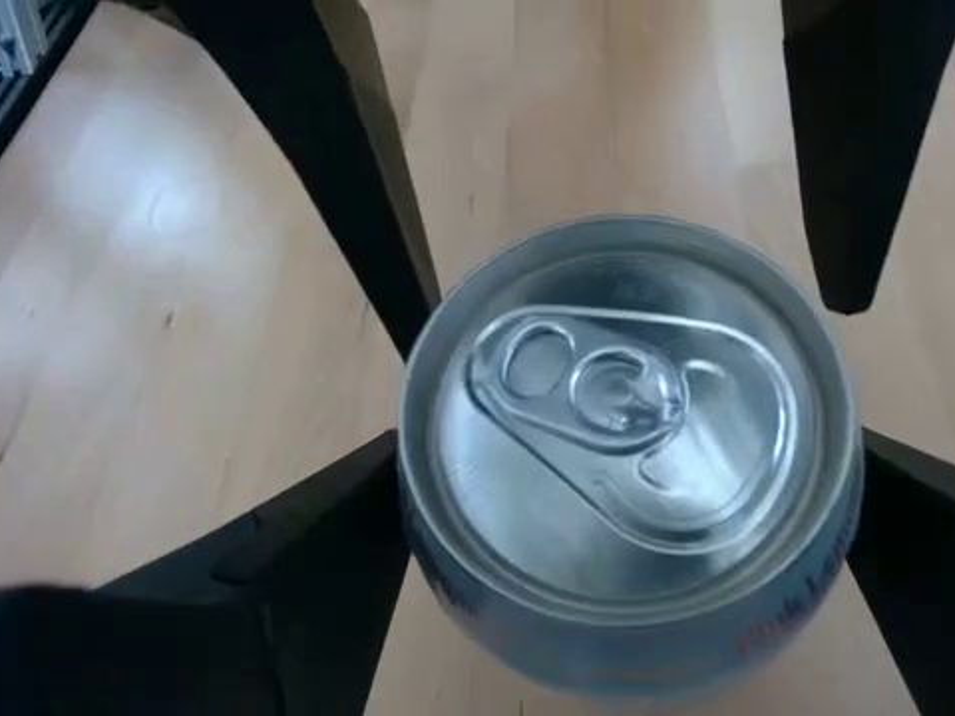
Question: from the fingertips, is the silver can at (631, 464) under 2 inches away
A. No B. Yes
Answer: B.

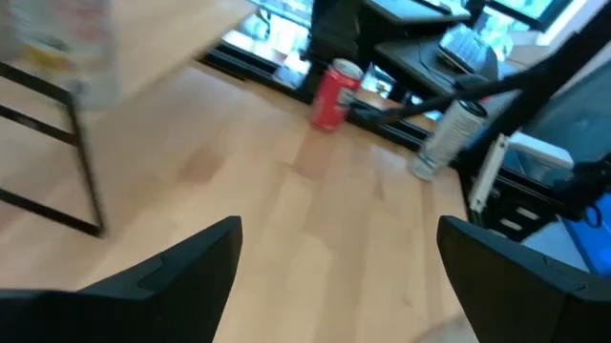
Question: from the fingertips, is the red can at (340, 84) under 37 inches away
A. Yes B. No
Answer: A.

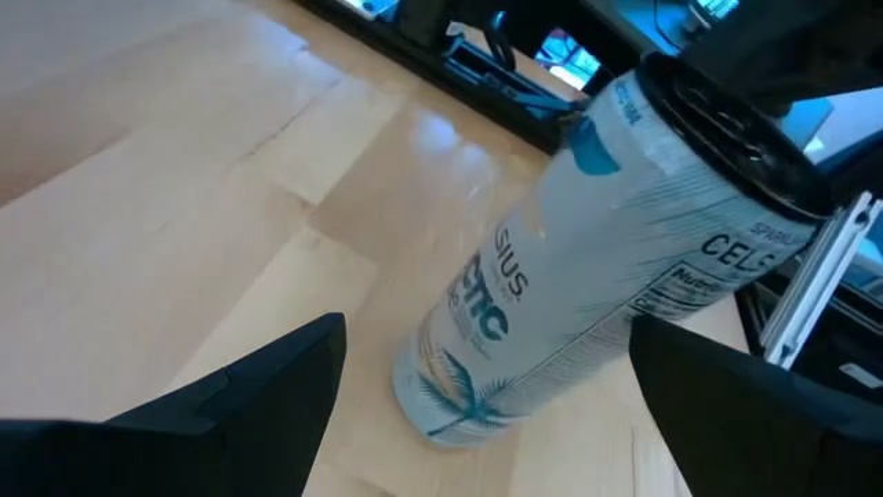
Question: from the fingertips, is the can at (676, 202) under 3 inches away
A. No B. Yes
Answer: B.

